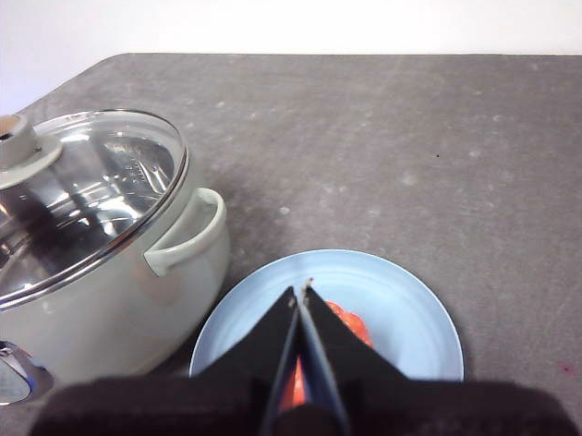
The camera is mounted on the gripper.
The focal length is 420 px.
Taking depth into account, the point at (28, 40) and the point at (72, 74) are 5.3 inches apart.
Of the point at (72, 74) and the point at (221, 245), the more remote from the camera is the point at (72, 74).
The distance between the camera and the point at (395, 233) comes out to 16.4 inches.
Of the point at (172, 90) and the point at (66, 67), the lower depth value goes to the point at (172, 90).
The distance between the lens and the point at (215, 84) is 30.1 inches.
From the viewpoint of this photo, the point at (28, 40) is 42.8 inches away.
